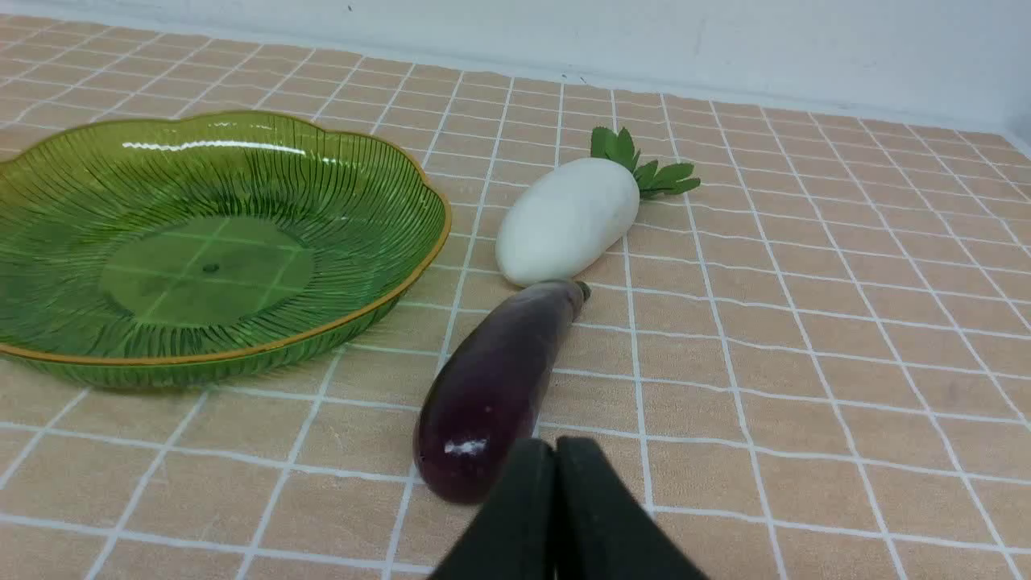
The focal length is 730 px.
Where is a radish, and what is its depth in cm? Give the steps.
Location: (569, 220)
Opposite edges: (559, 166), (614, 242)
Span in pixels = sqrt((614 - 559)^2 + (242 - 166)^2) = 94 px
Physical span: about 5.7 cm
Depth = focal length * physical span / span in pixels = 730 * 5.7 / 94 = 44.3 cm
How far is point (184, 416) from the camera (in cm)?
31.2
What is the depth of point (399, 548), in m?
0.270
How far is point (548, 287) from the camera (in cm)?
36.7
